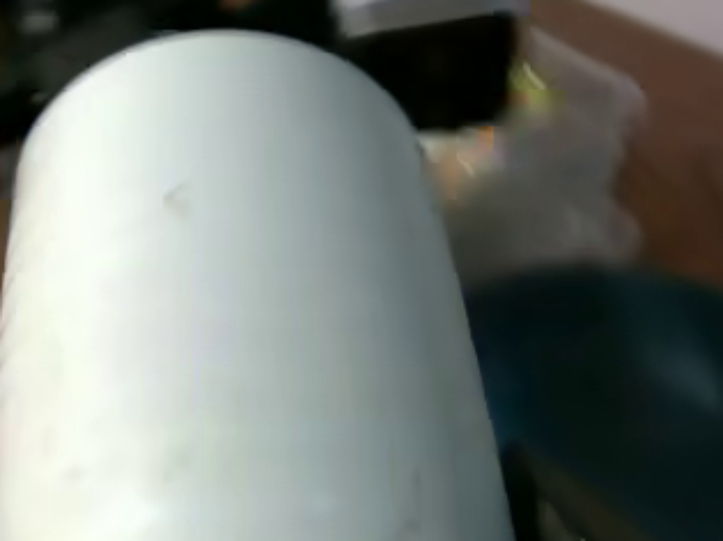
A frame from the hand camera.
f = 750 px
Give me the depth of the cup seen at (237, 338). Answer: about 8.3 cm
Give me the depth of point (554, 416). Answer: about 38.8 cm
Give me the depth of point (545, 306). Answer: about 40.4 cm
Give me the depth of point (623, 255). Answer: about 47.1 cm
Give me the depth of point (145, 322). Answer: about 8.4 cm
